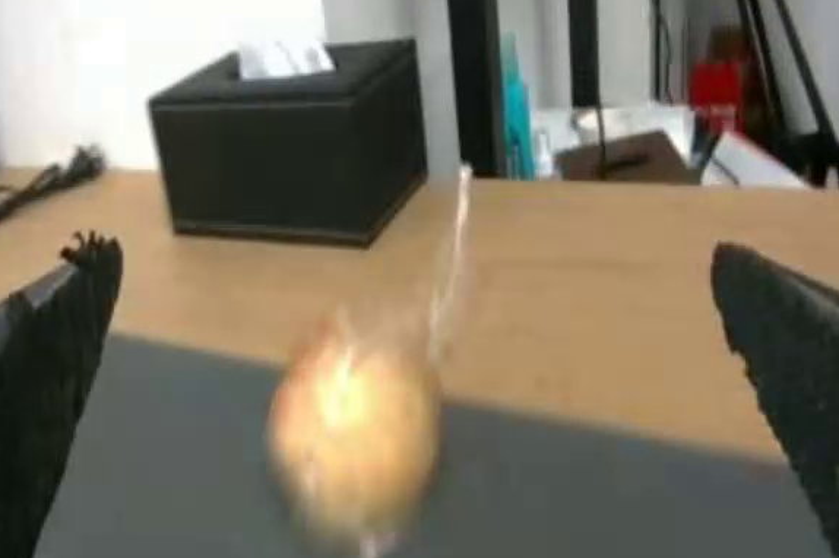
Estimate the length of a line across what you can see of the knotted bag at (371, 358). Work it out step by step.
True size ≈ 7.0 cm
Edges: (302, 347), (442, 370)
Size in pixels = √((442 − 302)² + (370 − 347)²) = 142 px
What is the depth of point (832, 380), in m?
0.093
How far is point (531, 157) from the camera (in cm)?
87.8
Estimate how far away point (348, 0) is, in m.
0.676
